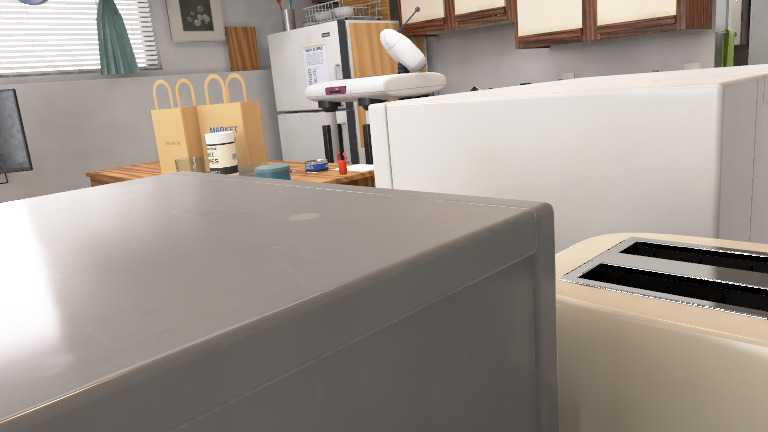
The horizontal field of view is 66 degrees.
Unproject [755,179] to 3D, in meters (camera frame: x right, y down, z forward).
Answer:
(0.334, -0.033, 0.529)

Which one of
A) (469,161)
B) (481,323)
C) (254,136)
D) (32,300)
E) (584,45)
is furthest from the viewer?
(584,45)

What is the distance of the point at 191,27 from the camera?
11.327 ft

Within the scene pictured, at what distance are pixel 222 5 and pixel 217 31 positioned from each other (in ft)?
0.56

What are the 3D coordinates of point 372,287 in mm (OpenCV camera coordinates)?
(-3, 20, 165)

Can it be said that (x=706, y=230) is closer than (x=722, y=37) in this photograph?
Yes

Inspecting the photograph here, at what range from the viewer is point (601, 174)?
20.40 inches

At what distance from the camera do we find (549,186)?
55.7 cm

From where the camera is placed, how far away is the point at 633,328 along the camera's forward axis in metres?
0.29

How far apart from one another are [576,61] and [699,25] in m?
0.68

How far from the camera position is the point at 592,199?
529 mm

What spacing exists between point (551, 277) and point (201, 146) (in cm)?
232.2

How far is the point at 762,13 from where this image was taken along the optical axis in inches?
132.82

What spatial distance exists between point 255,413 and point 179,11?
3.66 metres

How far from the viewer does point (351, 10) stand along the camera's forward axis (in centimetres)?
333.8

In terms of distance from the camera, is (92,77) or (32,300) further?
(92,77)

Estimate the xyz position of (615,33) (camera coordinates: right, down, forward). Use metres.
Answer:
(1.032, -0.813, 2.618)

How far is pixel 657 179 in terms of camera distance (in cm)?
48.5

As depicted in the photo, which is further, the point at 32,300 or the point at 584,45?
the point at 584,45

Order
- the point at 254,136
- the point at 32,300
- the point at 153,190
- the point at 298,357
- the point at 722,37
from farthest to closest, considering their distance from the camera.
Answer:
the point at 722,37
the point at 254,136
the point at 153,190
the point at 32,300
the point at 298,357

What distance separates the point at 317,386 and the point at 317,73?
132.24 inches

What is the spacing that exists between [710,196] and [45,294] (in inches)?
18.02

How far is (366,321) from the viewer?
0.540ft
